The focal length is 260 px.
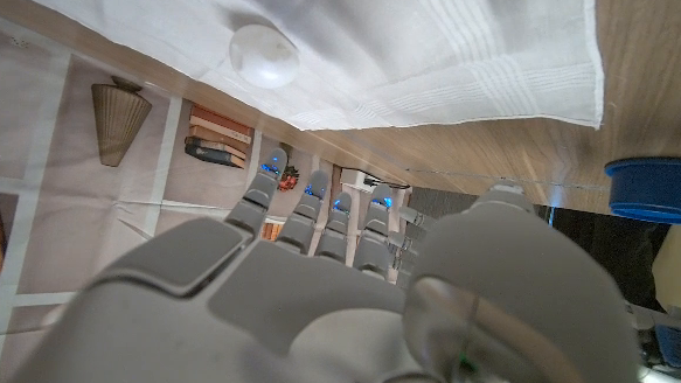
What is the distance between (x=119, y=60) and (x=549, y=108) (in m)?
0.53

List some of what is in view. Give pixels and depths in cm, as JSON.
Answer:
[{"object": "toy egg", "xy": [265, 54], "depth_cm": 19.7}]

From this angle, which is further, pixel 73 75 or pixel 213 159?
pixel 213 159

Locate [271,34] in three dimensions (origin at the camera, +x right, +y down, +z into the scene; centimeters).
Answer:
(-5.3, -11.1, 19.8)

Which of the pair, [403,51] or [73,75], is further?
[73,75]

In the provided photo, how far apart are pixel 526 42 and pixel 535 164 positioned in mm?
248

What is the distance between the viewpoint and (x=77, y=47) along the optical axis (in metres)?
0.35

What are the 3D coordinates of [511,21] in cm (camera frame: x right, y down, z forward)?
(9.3, -8.6, 14.6)

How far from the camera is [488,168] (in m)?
0.43

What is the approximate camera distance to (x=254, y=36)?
194 millimetres

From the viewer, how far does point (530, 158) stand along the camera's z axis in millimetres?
336

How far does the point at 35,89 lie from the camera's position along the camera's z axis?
34.8cm

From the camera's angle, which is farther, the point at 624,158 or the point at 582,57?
the point at 624,158

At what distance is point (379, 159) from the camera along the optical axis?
570mm

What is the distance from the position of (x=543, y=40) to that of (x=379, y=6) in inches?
3.77

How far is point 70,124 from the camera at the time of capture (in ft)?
1.23

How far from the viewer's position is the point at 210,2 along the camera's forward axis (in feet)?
0.64

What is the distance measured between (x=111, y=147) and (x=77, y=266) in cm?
18.2
